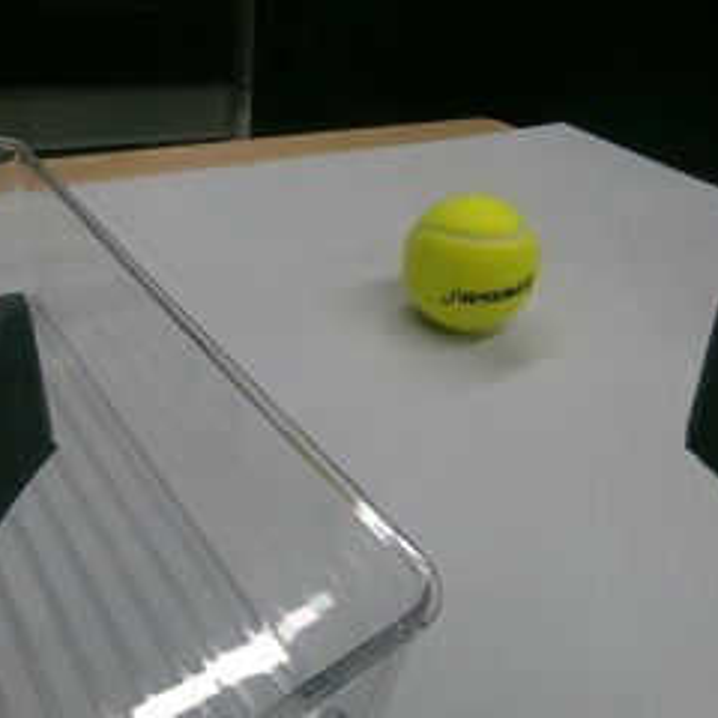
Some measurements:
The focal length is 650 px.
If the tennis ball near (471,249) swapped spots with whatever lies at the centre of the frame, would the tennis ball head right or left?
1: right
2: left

2: left

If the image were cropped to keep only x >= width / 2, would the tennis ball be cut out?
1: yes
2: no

2: no

